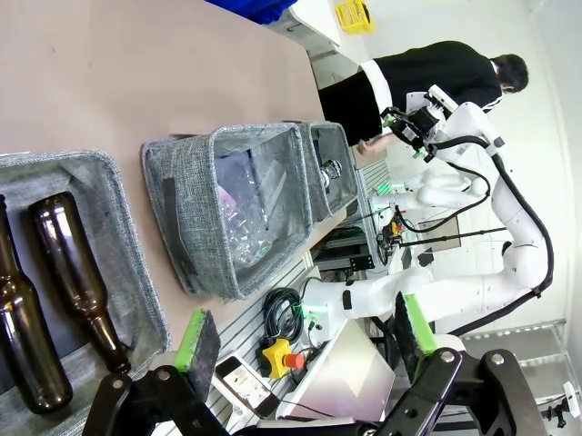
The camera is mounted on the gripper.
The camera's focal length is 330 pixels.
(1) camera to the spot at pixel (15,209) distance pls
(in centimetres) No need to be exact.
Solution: The spot at pixel (15,209) sits about 24 centimetres away.
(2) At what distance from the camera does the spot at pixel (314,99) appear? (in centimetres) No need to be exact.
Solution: 100 centimetres.
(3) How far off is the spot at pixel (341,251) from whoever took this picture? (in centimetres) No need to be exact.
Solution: I'd estimate 222 centimetres.
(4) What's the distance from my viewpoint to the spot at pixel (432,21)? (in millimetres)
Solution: 2868 millimetres.
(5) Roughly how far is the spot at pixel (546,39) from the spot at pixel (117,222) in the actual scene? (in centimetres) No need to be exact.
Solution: Approximately 376 centimetres.
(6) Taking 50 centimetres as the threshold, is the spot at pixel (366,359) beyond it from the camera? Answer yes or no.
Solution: yes
